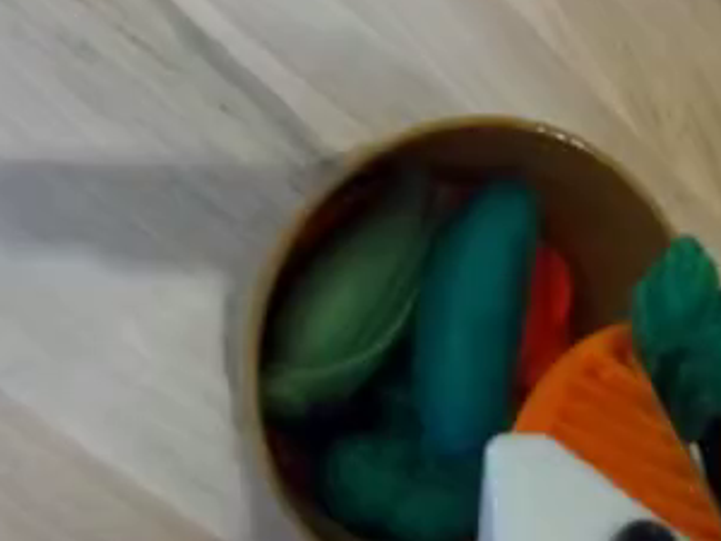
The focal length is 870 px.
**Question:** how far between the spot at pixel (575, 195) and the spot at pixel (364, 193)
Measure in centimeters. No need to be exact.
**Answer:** The distance is about 7 cm.

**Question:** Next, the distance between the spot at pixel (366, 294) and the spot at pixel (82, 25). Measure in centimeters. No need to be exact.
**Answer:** Somewhere around 15 cm.

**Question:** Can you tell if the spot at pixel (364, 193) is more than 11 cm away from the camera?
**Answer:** Yes.

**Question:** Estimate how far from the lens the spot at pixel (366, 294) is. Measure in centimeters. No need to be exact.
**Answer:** Estimated at 24 cm.

